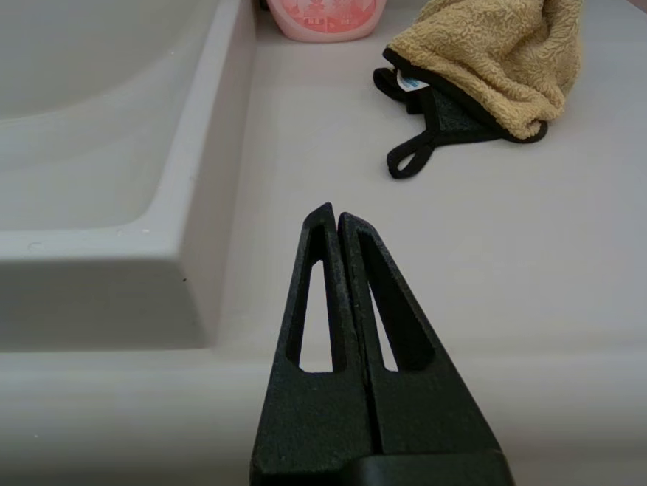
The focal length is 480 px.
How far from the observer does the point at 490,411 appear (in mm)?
190

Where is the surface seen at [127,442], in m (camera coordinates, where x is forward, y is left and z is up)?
(0.179, 0.075, -0.077)

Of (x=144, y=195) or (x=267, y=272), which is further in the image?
(x=144, y=195)

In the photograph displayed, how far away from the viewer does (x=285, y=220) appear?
0.27 metres

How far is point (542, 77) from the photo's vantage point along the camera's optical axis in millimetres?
308

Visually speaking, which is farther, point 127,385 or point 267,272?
point 267,272

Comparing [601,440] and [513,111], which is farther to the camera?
[513,111]

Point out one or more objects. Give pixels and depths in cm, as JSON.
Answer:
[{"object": "towel", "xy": [496, 50], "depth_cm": 30.3}]

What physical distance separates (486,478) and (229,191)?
0.23 meters

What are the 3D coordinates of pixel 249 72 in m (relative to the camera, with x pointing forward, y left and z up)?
(0.369, 0.058, 0.133)

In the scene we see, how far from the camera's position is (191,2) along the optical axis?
375mm

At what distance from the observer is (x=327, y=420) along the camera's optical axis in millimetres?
72

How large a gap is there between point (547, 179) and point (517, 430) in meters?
0.17

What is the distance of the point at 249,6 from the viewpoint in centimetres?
39.4

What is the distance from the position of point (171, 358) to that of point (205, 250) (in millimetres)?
48

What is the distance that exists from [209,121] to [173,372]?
0.407 feet

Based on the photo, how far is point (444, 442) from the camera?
6.9 cm

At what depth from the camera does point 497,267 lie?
245 mm
